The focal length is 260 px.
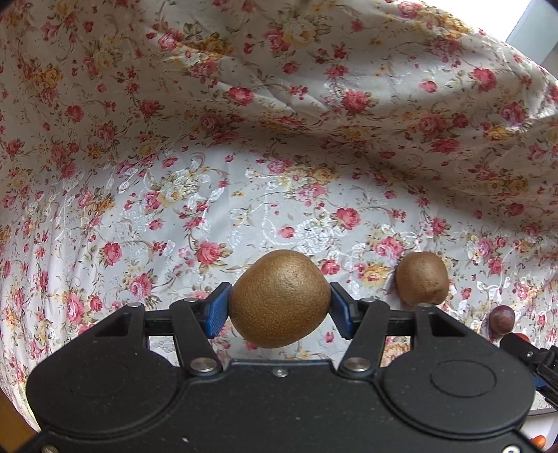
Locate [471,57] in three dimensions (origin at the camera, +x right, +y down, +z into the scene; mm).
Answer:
(173, -155, 151)

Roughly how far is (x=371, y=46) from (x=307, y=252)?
202mm

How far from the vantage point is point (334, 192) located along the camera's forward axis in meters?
0.263

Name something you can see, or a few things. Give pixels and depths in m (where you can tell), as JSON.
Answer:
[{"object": "dark plum", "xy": [502, 318]}, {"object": "flowered cloth", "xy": [174, 209], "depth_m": 0.247}, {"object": "large brown kiwi", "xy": [279, 296], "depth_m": 0.119}]

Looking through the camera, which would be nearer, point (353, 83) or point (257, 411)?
point (257, 411)

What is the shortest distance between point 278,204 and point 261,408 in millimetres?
218

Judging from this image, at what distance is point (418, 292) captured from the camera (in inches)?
7.82

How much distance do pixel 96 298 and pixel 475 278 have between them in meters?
0.416

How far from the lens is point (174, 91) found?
23.0 centimetres

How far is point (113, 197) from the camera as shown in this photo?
9.66 inches

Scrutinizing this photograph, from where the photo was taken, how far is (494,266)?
9.59 inches

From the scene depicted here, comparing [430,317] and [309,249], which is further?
[309,249]

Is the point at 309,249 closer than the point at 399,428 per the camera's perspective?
No

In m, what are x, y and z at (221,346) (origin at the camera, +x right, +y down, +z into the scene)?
(-0.052, 0.103, 0.204)

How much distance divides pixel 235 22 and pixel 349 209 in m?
0.215

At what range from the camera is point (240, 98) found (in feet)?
0.730

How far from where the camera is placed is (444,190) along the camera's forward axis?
10.79 inches

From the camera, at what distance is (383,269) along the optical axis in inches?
9.22
